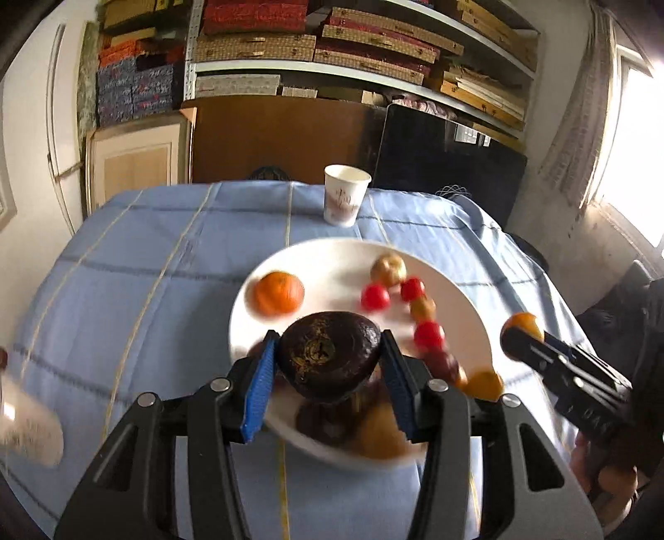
1. Quick one: depth of the dark purple-brown fruit (cm)? Leave out the unit.
10.6
2. i wonder if the white paper cup is wider than 3 cm
yep
3. Work out how far the brown cabinet is from the camera's viewpoint. Answer in cm. Leave out the unit.
101.6
4. Order the white paper cup and the blue checked tablecloth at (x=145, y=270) by distance to the camera: which is closest?
blue checked tablecloth
5. Do you know how wide the tangerine is (cm)? Leave out the unit.
5.5
6. How wide do my fingers need to spread to hold the dark purple-brown fruit (cm)? Leave out the unit.
4.6
7. Nearer to camera: the tangerine, or the white bowl?
tangerine
